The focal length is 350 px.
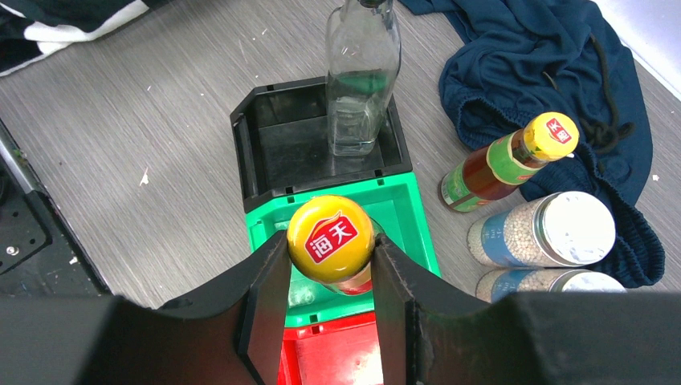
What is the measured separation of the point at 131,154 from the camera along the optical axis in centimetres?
42.3

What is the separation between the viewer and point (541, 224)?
0.265 meters

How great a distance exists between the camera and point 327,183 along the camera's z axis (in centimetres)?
33.8

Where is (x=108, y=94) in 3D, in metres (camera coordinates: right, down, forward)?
(-0.290, -0.131, 0.439)

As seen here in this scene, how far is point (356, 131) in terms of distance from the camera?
34.6 centimetres

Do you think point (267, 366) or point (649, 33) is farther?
point (649, 33)

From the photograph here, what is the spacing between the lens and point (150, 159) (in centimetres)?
42.2

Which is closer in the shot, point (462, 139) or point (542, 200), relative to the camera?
point (542, 200)

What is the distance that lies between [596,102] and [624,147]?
0.214 feet

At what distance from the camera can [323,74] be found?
450 millimetres

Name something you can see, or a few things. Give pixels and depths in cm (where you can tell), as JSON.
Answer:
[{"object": "clear glass bottle", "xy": [360, 88]}, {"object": "black bin", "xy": [264, 136], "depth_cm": 42.8}, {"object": "dark sauce bottle", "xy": [331, 239], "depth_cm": 12.6}, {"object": "green plastic bin", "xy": [401, 200], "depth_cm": 37.2}]

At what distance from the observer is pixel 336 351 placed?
0.375 m

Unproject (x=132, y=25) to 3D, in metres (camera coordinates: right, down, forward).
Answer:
(-0.272, -0.230, 0.461)

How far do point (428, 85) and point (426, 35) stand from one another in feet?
0.242

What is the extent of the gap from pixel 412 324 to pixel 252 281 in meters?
0.044

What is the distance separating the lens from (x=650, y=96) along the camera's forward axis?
45.0 centimetres

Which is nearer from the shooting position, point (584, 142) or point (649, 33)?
point (584, 142)

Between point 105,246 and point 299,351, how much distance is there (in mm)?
254
